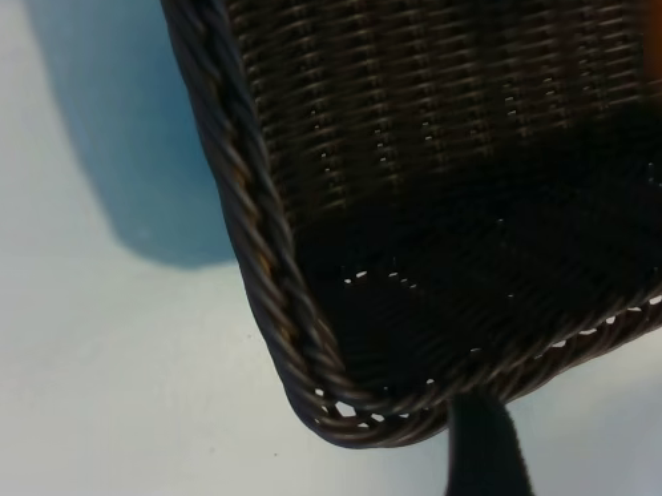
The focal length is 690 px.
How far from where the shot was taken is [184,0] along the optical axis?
136mm

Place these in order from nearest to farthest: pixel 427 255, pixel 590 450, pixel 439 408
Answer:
pixel 439 408
pixel 427 255
pixel 590 450

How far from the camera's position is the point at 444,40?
21.0 centimetres

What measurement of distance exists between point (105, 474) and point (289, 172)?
0.351 feet

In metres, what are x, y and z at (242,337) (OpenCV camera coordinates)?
(-0.028, 0.028, 0.221)

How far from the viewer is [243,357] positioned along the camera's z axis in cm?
22.3

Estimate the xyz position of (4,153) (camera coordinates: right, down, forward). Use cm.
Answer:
(-8.5, -2.5, 17.9)

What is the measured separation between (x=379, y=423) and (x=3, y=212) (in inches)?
4.39

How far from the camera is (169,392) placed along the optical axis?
8.50 inches

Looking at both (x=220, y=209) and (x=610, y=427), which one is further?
(x=610, y=427)

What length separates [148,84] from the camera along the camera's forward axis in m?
0.189

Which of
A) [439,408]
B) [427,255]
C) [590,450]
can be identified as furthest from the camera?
[590,450]

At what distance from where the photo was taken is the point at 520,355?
0.171 meters

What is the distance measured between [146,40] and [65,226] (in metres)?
0.056

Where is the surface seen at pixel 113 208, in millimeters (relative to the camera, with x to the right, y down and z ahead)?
(-61, -11, 194)

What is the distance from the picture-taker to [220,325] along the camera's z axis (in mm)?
217

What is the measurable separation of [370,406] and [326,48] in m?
0.101

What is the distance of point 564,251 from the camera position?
0.667 ft

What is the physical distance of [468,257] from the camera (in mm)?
211

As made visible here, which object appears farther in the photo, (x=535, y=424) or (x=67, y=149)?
(x=535, y=424)

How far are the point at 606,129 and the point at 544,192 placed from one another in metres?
0.033

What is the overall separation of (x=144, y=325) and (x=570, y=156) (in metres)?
0.151
